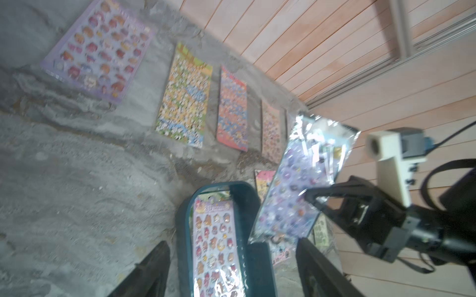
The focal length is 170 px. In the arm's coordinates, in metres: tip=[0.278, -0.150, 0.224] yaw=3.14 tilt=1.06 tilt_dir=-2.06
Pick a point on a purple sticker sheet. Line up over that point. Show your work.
Purple sticker sheet: at (95, 59)
Where the gripper would land: (140, 236)
Gap right in the picture ≈ -0.117 m
Gap up in the picture ≈ 0.243 m
Picture right, in the arm's axes = (cos(yaw), sin(yaw)) = (cos(3.14), sin(3.14)) = (-1.000, 0.002)
Picture up, in the arm's axes = (-sin(yaw), cos(yaw)) = (-0.002, -1.000)
Move = gap right · picture right + gap up · picture up = -0.117 · (-1.000, 0.002) + 0.243 · (-0.002, -1.000) = (0.117, -0.243) m
Goal = tip + move = (0.278, -0.150) + (0.117, -0.243) = (0.395, -0.393) m
Distance to move = √(0.117² + (-0.243)²) = 0.270 m
Lined up already (within 0.02 m)? 0.270 ≥ 0.02, so no
